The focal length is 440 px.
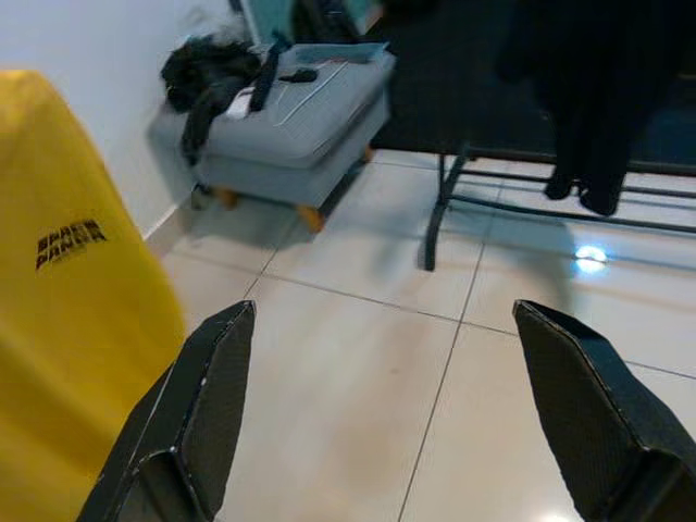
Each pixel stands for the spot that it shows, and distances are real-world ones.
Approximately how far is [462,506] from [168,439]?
765mm

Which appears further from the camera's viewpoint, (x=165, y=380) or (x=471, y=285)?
(x=471, y=285)

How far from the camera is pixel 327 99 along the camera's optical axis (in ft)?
3.560

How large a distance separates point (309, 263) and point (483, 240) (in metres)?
0.440

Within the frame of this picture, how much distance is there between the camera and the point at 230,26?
1.088 meters

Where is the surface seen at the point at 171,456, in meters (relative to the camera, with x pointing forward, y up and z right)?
(0.066, -0.031, -0.026)

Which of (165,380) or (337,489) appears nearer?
(165,380)

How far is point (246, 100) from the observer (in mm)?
1078

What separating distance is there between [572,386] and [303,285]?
1017mm

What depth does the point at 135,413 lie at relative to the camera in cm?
7.4

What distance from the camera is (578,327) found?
0.093m

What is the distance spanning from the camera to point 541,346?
0.098 m

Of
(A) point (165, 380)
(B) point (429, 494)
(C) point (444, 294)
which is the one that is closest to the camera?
(A) point (165, 380)

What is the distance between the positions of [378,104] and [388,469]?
0.912 m

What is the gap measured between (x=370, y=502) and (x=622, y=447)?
774 millimetres

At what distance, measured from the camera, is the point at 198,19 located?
121.8cm

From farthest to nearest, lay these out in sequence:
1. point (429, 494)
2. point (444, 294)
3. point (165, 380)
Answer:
point (444, 294)
point (429, 494)
point (165, 380)

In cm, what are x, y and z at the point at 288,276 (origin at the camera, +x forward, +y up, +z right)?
(110.9, -5.6, -14.4)

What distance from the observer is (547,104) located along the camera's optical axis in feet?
2.731

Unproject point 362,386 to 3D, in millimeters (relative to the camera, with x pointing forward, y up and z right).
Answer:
(886, -266, 33)

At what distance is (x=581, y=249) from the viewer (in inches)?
39.69

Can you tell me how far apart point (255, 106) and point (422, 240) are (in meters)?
0.529

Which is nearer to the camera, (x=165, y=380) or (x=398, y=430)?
(x=165, y=380)
